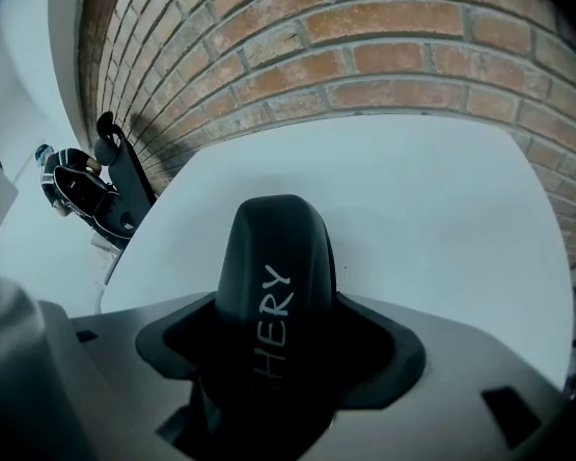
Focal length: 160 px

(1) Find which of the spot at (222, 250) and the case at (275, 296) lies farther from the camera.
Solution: spot at (222, 250)
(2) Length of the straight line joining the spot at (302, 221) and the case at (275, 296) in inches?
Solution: 1.9
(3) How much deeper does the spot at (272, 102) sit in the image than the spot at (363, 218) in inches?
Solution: 4.7
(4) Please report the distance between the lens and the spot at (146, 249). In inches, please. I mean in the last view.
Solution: 10.5
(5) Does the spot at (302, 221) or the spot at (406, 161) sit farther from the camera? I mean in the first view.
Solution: spot at (406, 161)
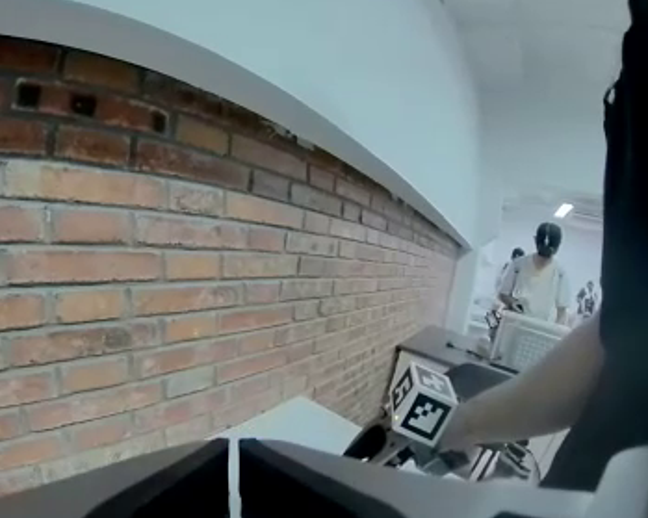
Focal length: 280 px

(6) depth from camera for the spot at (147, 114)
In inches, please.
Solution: 14.2
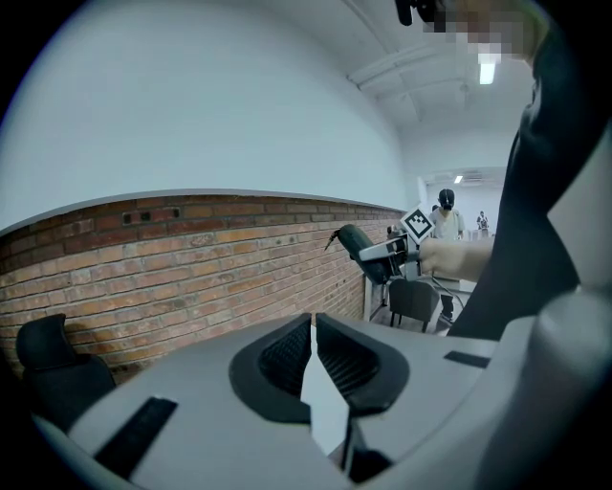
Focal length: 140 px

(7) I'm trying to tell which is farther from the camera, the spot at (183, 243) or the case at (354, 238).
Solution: spot at (183, 243)
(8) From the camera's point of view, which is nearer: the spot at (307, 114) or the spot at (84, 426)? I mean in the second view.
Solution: spot at (84, 426)
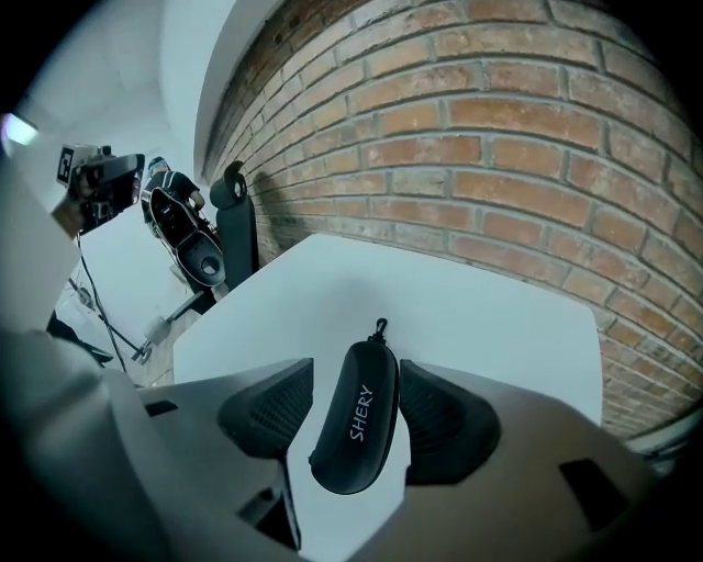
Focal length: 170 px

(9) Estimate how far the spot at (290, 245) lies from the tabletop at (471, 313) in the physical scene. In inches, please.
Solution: 33.7
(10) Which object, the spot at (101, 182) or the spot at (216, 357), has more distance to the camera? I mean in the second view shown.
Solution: spot at (216, 357)
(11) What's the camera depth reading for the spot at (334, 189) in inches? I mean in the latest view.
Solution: 16.7
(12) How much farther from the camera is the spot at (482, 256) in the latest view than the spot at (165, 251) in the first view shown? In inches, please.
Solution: 1.8
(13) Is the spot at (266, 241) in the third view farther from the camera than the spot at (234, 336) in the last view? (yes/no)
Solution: Yes.
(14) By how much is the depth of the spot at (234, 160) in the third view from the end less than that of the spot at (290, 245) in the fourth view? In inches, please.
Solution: 13.6
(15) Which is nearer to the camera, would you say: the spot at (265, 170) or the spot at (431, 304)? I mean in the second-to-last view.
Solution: spot at (265, 170)
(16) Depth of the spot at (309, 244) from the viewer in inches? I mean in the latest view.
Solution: 21.7
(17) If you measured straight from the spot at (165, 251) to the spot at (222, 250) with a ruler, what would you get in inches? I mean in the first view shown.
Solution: 5.7
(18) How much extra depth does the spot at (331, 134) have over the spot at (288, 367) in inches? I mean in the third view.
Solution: 28.1
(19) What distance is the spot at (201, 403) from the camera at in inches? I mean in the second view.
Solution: 19.5
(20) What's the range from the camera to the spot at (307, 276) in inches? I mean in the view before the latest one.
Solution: 35.7
